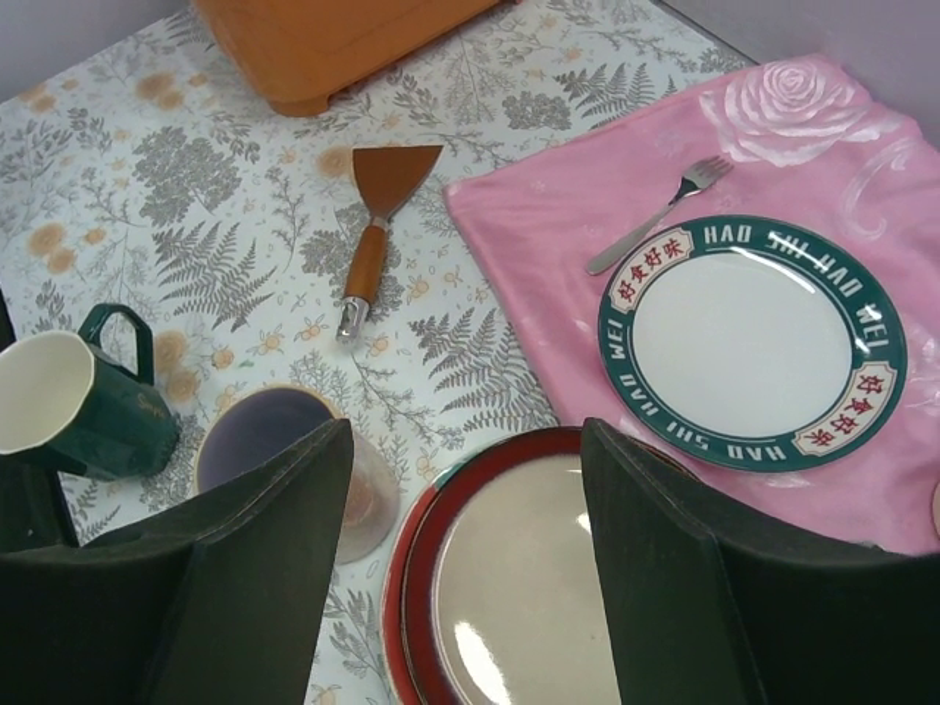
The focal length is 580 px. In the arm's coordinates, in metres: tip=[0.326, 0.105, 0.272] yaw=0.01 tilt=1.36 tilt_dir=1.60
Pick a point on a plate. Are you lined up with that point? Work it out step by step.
Plate: pixel (752, 344)
Where the gripper would land, going straight down: (515, 564)
Error right in the image: about 0.172 m
Error up in the image: about 0.146 m
Image right, in the arm's axes = (cos(yaw), sin(yaw)) = (cos(0.01), sin(0.01)) = (1.000, 0.010)
Image up, in the arm's axes = (-sin(yaw), cos(yaw)) = (-0.010, 1.000)
Move = error right * image right + error up * image up = 0.172 * (1.000, 0.010) + 0.146 * (-0.010, 1.000) = (0.171, 0.148) m
New position = tip + move = (0.326, 0.105) + (0.171, 0.148) = (0.497, 0.253) m
Distance to move = sqrt(0.171^2 + 0.148^2) = 0.226 m
Lined up (within 0.02 m)? 0.226 >= 0.02, so no
